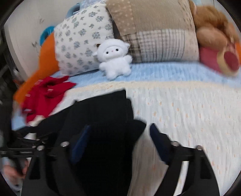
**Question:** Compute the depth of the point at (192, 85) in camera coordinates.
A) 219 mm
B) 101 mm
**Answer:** A

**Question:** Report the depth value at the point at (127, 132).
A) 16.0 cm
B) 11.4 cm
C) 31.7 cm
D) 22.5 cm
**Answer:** A

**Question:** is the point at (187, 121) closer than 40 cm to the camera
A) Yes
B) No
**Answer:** A

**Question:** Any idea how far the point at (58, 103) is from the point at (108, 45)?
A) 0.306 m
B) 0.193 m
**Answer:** A

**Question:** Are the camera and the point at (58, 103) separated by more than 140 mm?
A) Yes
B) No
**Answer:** A

